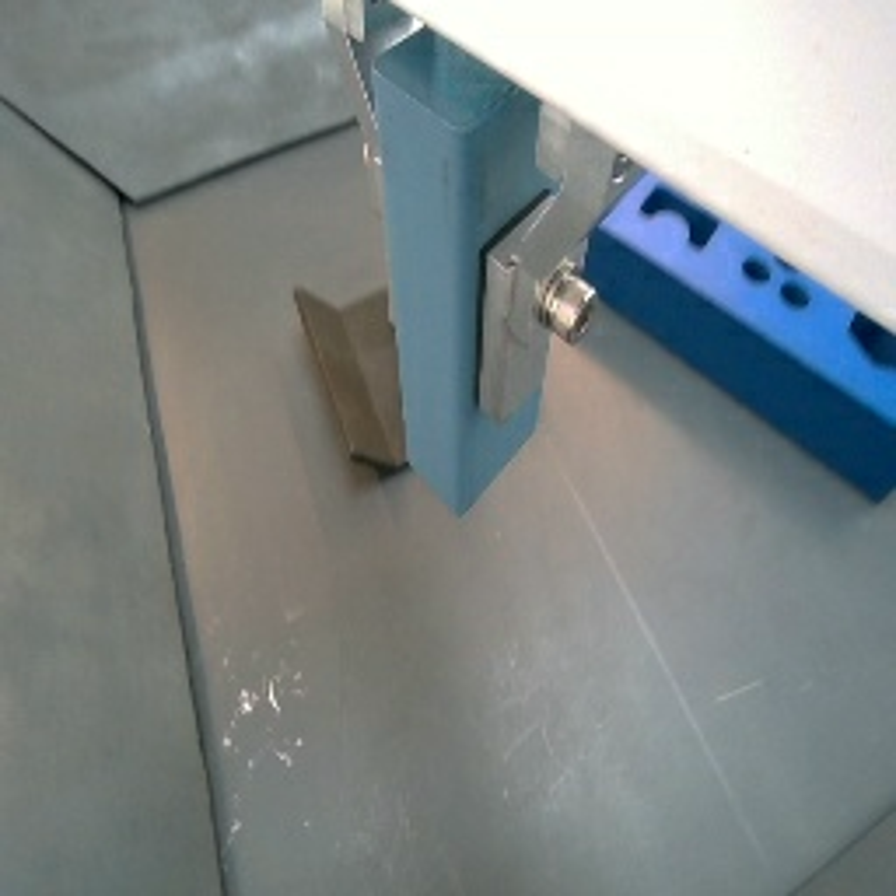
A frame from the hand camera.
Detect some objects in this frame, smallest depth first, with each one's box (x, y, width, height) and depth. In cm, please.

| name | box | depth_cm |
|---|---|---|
| blue block with holes | [588, 178, 308, 322] | 34.2 |
| brown metal angle bracket | [294, 290, 112, 182] | 41.2 |

